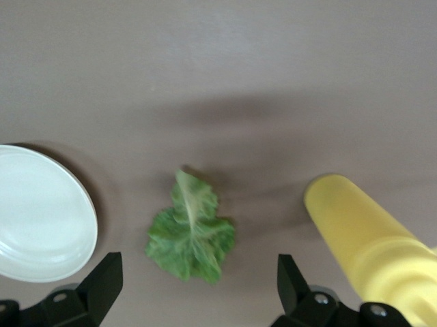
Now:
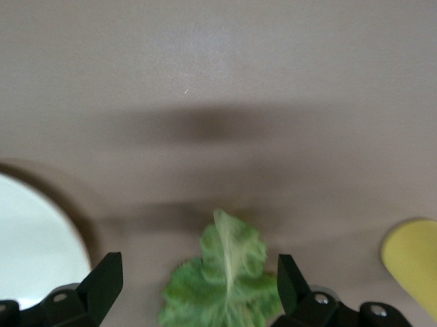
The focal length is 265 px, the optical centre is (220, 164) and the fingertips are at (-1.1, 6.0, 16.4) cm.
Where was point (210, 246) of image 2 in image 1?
[177, 197]
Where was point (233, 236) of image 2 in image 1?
[190, 188]
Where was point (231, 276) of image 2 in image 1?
[192, 218]
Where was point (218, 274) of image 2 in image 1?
[184, 217]
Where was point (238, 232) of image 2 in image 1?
[193, 185]
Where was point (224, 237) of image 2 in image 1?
[183, 189]
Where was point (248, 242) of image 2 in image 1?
[202, 193]
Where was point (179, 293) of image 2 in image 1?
[159, 233]
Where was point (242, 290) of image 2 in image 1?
[202, 229]
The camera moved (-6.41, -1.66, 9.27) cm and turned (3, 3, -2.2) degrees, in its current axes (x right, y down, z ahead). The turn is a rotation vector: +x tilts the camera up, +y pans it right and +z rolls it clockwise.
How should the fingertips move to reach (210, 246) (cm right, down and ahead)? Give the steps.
Same point in image 1: (177, 197)
Lens distortion: small
Corrected for the turn = (177, 197) rotated by (-3, -3, 2.2) degrees = (161, 210)
Disparity in x = 161 - 210 = -49 px
Pixels from centre = 161 - 220 = -59 px
Depth = (focal length * move right - pixels from centre * move ahead) / disparity = (265 * (-6.41) - (-59) * 9.27) / (-49) = (-1698.65 - (-546.93)) / (-49) = -1151.72 / (-49) = 23.5 cm
Right of the camera = (x - centre x) * depth / focal length = (210 - 220) * 23.5 / 265 = -0.9 cm
Down from the camera = (y - centre y) * depth / focal length = (246 - 164) * 23.5 / 265 = 7.3 cm
Offset = (right, down, depth) - fingertips = (-0.9, 7.3, 23.5) - (-1.1, 6.0, 16.4) = (0.2, 1.3, 7.1) cm
If I closed now, would that point be between the fingertips? no
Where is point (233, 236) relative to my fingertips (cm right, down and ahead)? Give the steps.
Same point in image 1: (190, 188)
Lens distortion: small
Corrected for the turn = (190, 188) rotated by (-3, -3, 2.2) degrees = (174, 201)
Disparity in x = 174 - 233 = -59 px
Pixels from centre = 174 - 220 = -46 px
Depth = (focal length * move right - pixels from centre * move ahead) / disparity = (265 * (-6.41) - (-46) * 9.27) / (-59) = (-1698.65 - (-426.42)) / (-59) = -1272.23 / (-59) = 21.6 cm
Right of the camera = (x - centre x) * depth / focal length = (233 - 220) * 21.6 / 265 = 1.1 cm
Down from the camera = (y - centre y) * depth / focal length = (236 - 164) * 21.6 / 265 = 5.9 cm
Offset = (right, down, depth) - fingertips = (1.1, 5.9, 21.6) - (-1.1, 6.0, 16.4) = (2.2, -0.1, 5.2) cm
If I closed now, would that point be between the fingertips? no
